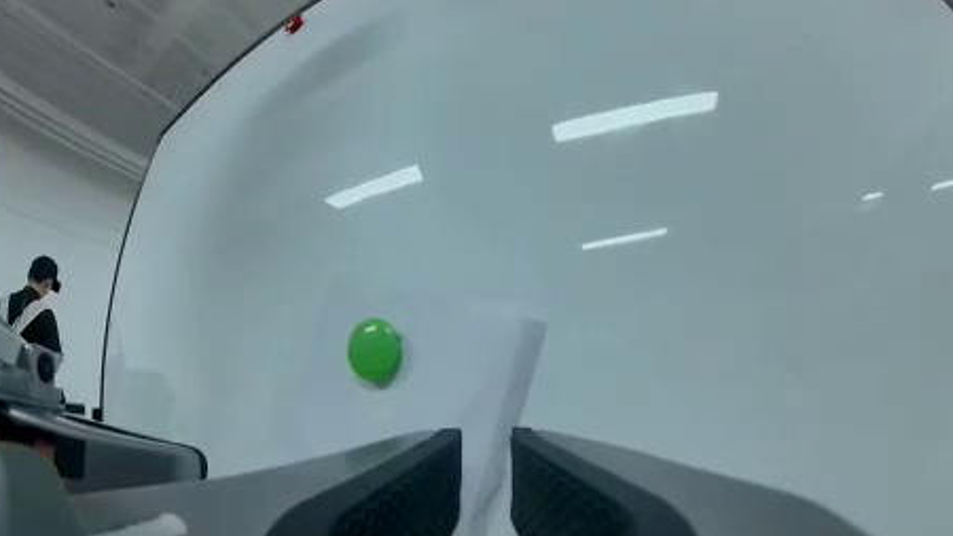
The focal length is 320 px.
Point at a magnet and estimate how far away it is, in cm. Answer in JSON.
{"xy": [369, 352], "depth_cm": 14.3}
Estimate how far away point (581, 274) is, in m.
0.130
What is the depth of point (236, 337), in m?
0.200
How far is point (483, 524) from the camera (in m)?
0.115
